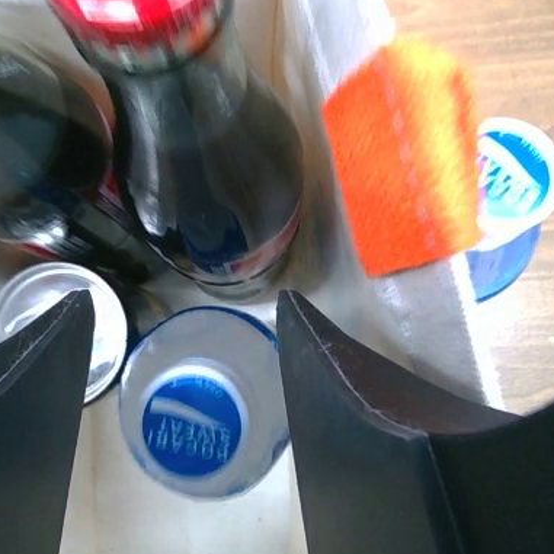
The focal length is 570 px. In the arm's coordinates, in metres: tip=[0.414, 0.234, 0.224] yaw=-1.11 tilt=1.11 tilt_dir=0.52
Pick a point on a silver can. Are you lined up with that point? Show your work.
Silver can: pixel (25, 298)
Spot straight below the gripper: (198, 315)
Error right in the picture ≈ -0.068 m
Error up in the picture ≈ 0.011 m
Picture right, in the arm's axes = (cos(yaw), sin(yaw)) = (cos(-1.11), sin(-1.11)) = (0.445, -0.896)
Picture up, in the arm's axes = (-sin(yaw), cos(yaw)) = (0.896, 0.445)
Move = error right × picture right + error up × picture up = -0.068 × (0.445, -0.896) + 0.011 × (0.896, 0.445) = (-0.020, 0.066) m
New position = tip + move = (0.414, 0.234) + (-0.020, 0.066) = (0.394, 0.300) m
Distance to move = √((-0.020)² + 0.066²) = 0.069 m
Lined up (within 0.02 m)? 0.069 ≥ 0.02, so no
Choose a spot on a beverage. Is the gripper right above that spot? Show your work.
Beverage: pixel (202, 423)
Spot straight below the gripper: (198, 315)
Error right in the picture ≈ 0.005 m
Error up in the picture ≈ -0.029 m
Picture right, in the arm's axes = (cos(yaw), sin(yaw)) = (cos(-1.11), sin(-1.11)) = (0.445, -0.896)
Picture up, in the arm's axes = (-sin(yaw), cos(yaw)) = (0.896, 0.445)
Move = error right × picture right + error up × picture up = 0.005 × (0.445, -0.896) + (-0.029) × (0.896, 0.445) = (-0.024, -0.017) m
New position = tip + move = (0.414, 0.234) + (-0.024, -0.017) = (0.390, 0.217) m
Distance to move = √((-0.024)² + (-0.017)²) = 0.029 m
Lined up (within 0.02 m)? 0.029 ≥ 0.02, so no
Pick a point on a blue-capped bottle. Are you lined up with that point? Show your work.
Blue-capped bottle: pixel (515, 176)
Spot straight below the gripper: (198, 315)
Error right in the picture ≈ 0.085 m
Error up in the picture ≈ 0.030 m
Picture right, in the arm's axes = (cos(yaw), sin(yaw)) = (cos(-1.11), sin(-1.11)) = (0.445, -0.896)
Picture up, in the arm's axes = (-sin(yaw), cos(yaw)) = (0.896, 0.445)
Move = error right × picture right + error up × picture up = 0.085 × (0.445, -0.896) + 0.030 × (0.896, 0.445) = (0.065, -0.063) m
New position = tip + move = (0.414, 0.234) + (0.065, -0.063) = (0.479, 0.171) m
Distance to move = √(0.065² + (-0.063)²) = 0.091 m
Lined up (within 0.02 m)? 0.091 ≥ 0.02, so no
